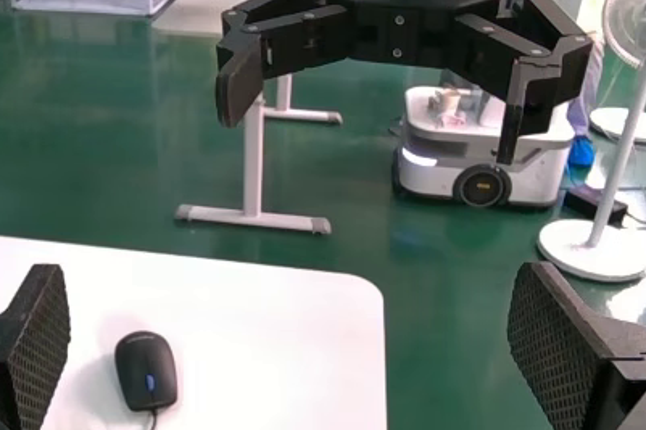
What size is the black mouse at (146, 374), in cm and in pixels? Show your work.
Physical span ≈ 7.4 cm
Endpoints: (138, 333), (154, 410)
Span in the image = √((154 − 138)² + (410 − 333)²) = 79 px
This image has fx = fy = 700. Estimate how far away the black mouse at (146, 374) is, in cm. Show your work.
Distance from the camera = focal length × physical span ÷ span in the image = 700 × 7.4 ÷ 79 = 65.6 cm
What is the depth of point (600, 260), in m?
1.63
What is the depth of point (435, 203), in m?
1.99
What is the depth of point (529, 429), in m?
1.30
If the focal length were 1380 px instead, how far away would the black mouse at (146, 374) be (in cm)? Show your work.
Distance from the camera = focal length × physical span ÷ span in the image = 1380 × 7.4 ÷ 79 = 129.3 cm
